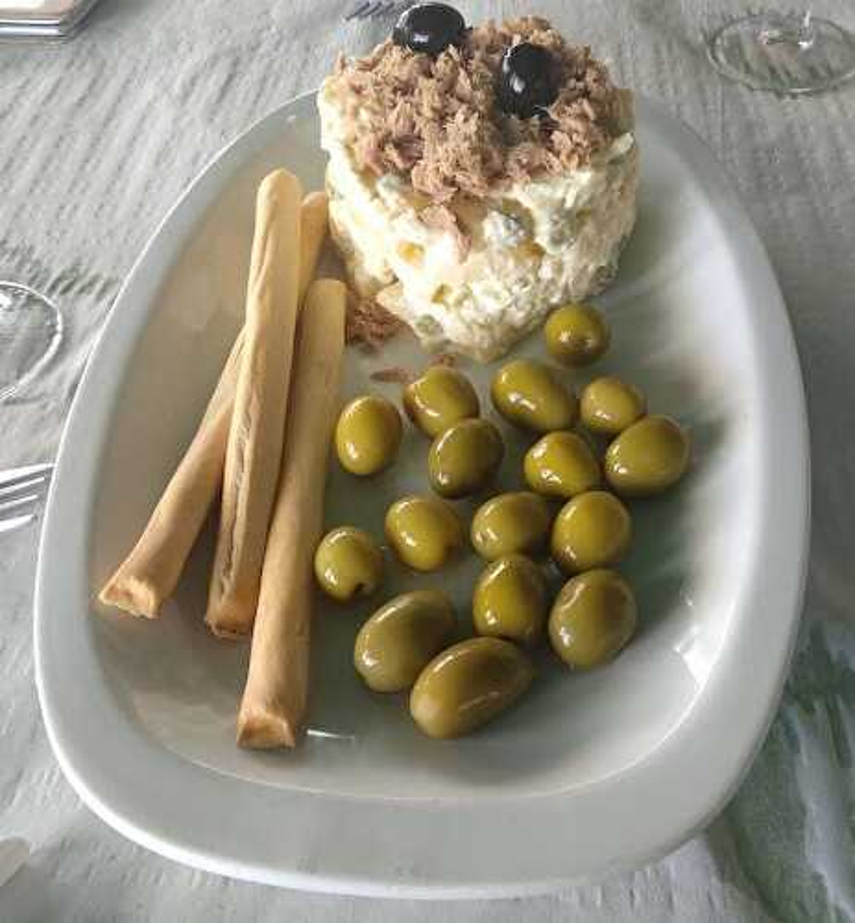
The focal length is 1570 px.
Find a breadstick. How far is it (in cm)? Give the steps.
Pixel: (294, 534)
Opposite edges: (264, 744), (327, 279)
Apparent size = √((327 − 264)² + (744 − 279)²) = 469 px
Actual size ≈ 12.8 cm
Distance = focal length × actual size ÷ apparent size = 1570 × 12.8 ÷ 469 = 42.8 cm
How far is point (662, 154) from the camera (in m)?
0.517
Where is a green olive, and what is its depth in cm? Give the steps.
Pixel: (469, 685)
Opposite edges: (414, 719), (523, 654)
Apparent size = √((523 − 414)² + (719 − 654)²) = 127 px
Actual size ≈ 3.2 cm
Distance = focal length × actual size ÷ apparent size = 1570 × 3.2 ÷ 127 = 39.6 cm
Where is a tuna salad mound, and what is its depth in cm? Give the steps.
Pixel: (477, 178)
Opposite edges: (462, 351), (492, 23)
Apparent size = √((492 − 462)² + (351 − 23)²) = 329 px
Actual size ≈ 10.0 cm
Distance = focal length × actual size ÷ apparent size = 1570 × 10.0 ÷ 329 = 47.7 cm
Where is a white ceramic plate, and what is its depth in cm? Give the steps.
Pixel: (368, 744)
Opposite edges: (47, 711), (806, 456)
Apparent size = √((806 − 47)² + (711 − 456)²) = 801 px
Actual size ≈ 20.4 cm
Distance = focal length × actual size ÷ apparent size = 1570 × 20.4 ÷ 801 = 40.0 cm
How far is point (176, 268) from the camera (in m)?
0.488
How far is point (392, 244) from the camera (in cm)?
48.7
